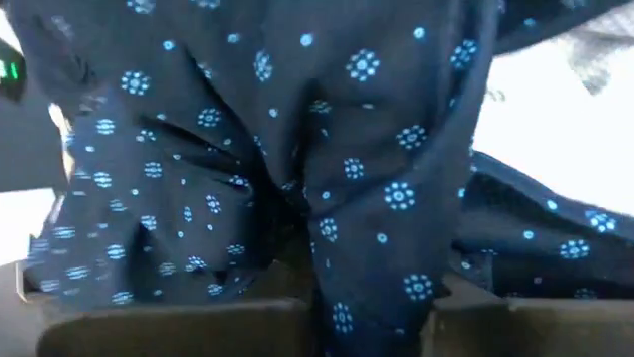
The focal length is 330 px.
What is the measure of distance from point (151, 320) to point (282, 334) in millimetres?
14

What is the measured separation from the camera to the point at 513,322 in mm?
36

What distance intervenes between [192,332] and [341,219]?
0.136ft

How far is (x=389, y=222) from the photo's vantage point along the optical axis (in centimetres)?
6.7

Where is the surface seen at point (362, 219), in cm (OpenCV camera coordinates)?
(1.0, 0.9, 6.9)

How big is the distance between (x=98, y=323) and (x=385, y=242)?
50mm

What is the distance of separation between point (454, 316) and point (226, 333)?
3.5 cm

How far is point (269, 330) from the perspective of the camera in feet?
0.11

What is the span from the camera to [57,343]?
0.04 m

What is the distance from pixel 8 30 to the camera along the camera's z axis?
477mm

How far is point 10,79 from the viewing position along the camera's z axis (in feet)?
2.08

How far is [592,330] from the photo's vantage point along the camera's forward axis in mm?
34

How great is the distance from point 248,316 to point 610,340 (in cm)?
3.9

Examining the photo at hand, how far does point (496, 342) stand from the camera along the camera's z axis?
0.04m

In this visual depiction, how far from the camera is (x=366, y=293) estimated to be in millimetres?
67

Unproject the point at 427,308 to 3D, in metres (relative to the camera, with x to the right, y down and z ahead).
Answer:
(0.021, 0.024, 0.060)

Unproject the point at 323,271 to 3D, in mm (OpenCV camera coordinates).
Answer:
(1, 20, 71)
